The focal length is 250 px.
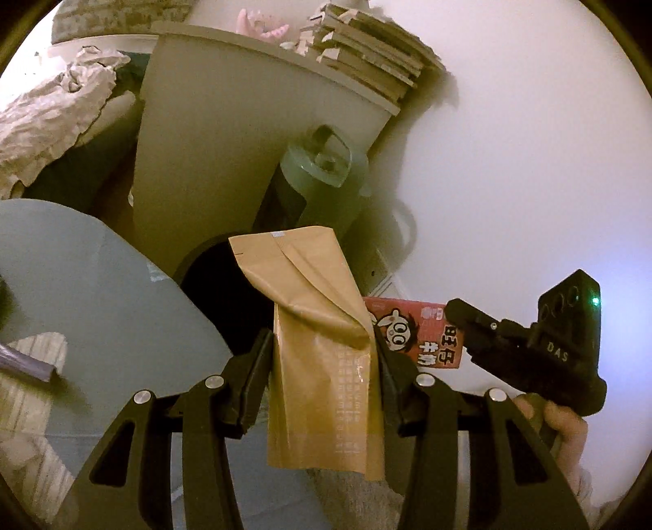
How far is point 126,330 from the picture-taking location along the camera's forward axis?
0.129m

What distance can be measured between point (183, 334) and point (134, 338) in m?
0.037

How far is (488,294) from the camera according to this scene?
35.4 centimetres

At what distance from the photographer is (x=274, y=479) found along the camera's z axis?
0.367ft

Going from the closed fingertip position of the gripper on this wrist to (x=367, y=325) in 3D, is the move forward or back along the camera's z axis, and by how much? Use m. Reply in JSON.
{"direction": "back", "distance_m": 0.026}

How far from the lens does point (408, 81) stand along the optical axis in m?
0.431

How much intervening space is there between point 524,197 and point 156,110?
2.348 feet

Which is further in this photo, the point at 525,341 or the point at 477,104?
the point at 477,104

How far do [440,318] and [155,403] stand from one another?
0.601ft

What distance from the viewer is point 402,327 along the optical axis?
0.179 m

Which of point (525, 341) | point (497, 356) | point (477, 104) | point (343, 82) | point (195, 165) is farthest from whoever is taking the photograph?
point (195, 165)

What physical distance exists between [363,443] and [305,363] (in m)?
0.044

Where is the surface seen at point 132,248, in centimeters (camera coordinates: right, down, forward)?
(-16.0, -2.0, 17.0)

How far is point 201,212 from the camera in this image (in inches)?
23.42

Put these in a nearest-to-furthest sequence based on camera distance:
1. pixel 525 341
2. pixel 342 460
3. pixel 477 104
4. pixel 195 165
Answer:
1. pixel 342 460
2. pixel 525 341
3. pixel 477 104
4. pixel 195 165

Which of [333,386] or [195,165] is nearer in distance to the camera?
[333,386]

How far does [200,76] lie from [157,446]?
559 mm

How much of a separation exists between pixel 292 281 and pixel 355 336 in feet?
0.126

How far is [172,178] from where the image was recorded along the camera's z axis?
0.494 m

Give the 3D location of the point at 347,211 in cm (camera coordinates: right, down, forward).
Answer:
(5.1, -11.4, 46.4)

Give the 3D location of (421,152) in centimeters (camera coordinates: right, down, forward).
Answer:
(23.1, -27.2, 49.4)

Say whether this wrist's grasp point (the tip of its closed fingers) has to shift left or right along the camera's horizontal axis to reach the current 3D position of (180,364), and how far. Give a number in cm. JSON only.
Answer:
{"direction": "left", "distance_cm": 9.1}

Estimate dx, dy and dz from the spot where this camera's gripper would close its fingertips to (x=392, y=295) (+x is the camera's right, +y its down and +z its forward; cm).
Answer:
(15.9, 1.7, 40.4)

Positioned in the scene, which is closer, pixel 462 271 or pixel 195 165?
pixel 462 271

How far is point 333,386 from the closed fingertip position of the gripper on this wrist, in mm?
38

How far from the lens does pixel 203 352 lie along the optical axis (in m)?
0.151

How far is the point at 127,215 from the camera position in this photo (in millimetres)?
766
